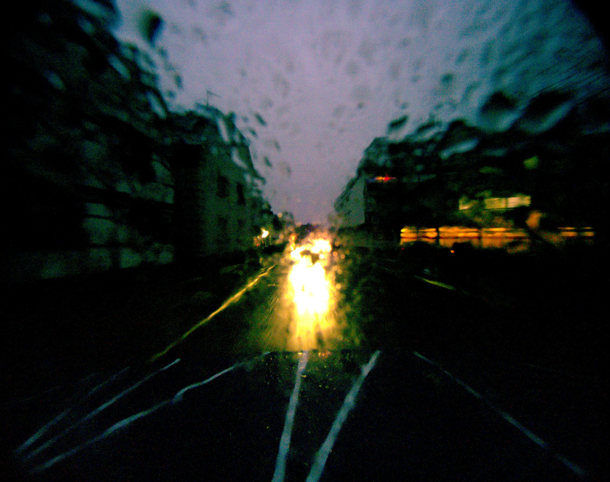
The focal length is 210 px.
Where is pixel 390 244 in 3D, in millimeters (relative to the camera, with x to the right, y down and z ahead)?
(9806, 185, 24846)

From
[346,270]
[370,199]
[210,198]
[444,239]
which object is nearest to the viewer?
[210,198]

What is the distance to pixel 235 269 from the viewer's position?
1235cm

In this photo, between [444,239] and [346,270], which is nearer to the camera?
[346,270]

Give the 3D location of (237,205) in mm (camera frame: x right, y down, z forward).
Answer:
(-4640, -2532, 14364)

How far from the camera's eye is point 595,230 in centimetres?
1857

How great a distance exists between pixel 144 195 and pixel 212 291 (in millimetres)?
4059

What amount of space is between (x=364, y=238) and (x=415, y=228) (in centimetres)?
618

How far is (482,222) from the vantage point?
22.2 meters

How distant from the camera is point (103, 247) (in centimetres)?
609

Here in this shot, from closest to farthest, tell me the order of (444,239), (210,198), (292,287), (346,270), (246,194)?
(292,287) < (210,198) < (346,270) < (246,194) < (444,239)

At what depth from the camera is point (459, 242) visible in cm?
2319

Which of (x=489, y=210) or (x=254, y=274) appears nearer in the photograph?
(x=254, y=274)

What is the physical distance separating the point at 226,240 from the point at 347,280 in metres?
7.93

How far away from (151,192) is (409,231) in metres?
24.3

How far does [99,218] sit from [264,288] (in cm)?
530

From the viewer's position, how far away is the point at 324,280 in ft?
30.4

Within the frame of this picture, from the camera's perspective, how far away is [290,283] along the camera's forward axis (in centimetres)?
891

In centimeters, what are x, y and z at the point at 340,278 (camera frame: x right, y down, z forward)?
(155, 160, 975)

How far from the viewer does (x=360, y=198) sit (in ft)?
87.7

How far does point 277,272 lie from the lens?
12017 millimetres

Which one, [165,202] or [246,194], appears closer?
[165,202]

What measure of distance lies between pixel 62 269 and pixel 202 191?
6.24 metres
